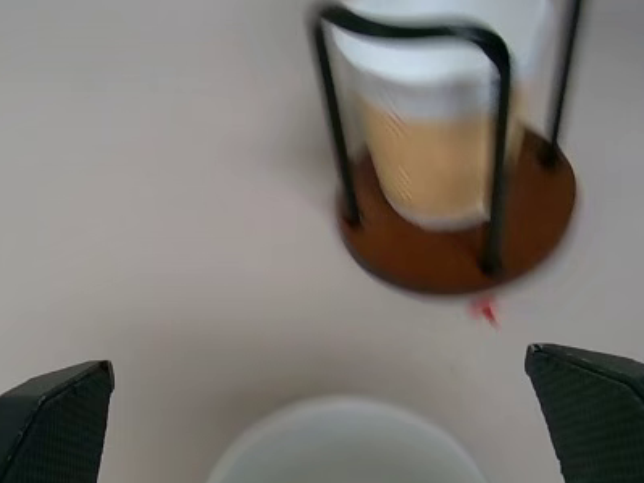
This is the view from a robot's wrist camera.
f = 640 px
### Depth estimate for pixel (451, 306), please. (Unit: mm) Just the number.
277

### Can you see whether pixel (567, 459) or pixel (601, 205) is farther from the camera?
pixel (601, 205)

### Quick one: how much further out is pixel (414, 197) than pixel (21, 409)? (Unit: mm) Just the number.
200

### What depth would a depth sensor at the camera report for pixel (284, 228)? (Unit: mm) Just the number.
311

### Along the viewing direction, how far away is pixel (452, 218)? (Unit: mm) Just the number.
278

